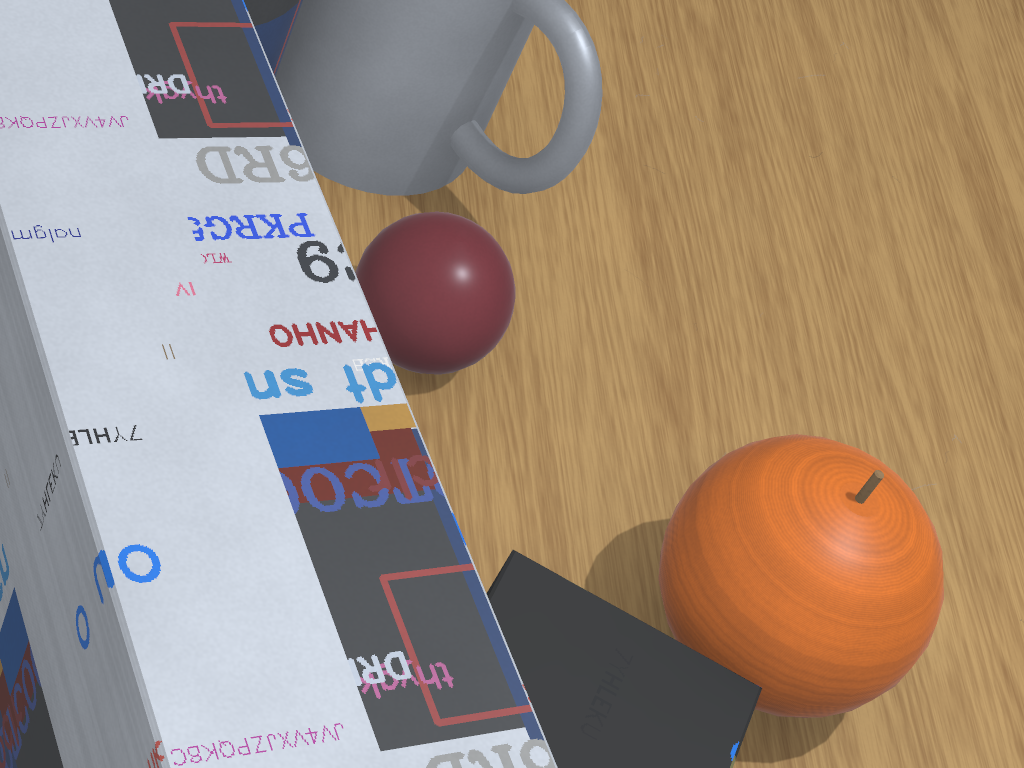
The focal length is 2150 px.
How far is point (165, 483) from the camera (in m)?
0.32
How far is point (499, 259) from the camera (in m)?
0.56
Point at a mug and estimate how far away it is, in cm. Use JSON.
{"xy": [430, 91], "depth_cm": 58.6}
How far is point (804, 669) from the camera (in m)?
0.50
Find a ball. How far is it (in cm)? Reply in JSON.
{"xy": [437, 291], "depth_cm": 54.4}
